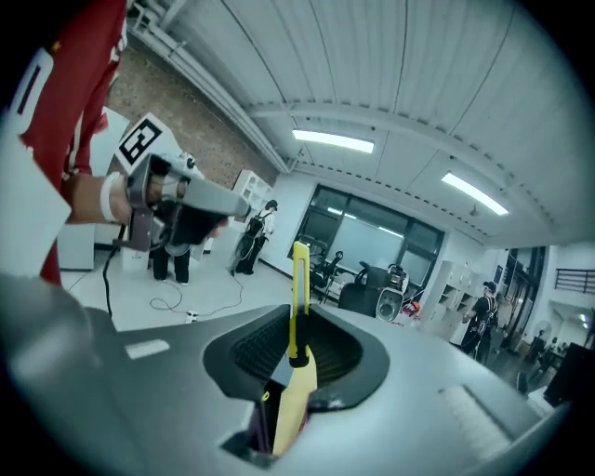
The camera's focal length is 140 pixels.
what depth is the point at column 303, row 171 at 3.48 metres.
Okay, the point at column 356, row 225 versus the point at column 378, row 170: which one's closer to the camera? The point at column 378, row 170.
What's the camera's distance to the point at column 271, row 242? 3.75 metres.
